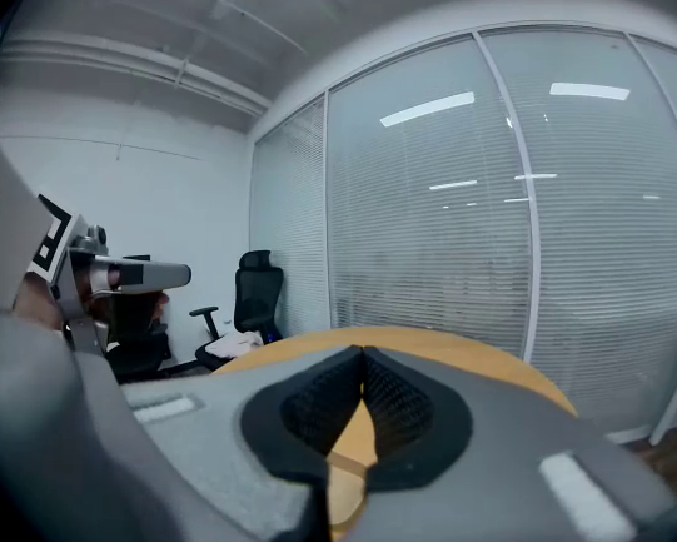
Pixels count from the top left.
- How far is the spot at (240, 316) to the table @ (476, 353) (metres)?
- ~1.6 m
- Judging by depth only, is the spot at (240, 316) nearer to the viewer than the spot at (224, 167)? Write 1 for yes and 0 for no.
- 1
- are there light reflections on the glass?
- yes, several bright ones
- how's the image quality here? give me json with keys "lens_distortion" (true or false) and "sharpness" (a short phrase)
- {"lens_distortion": true, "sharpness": "somewhat soft overall"}
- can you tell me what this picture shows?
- a wide-angle view from a gripper over a round wooden table in an office-like room, with glass panels and blinds behind it, a black office chair, and another handheld device on the left.
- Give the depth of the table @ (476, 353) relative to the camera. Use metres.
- ~0.5 m
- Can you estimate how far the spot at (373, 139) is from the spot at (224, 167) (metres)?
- ~1.8 m
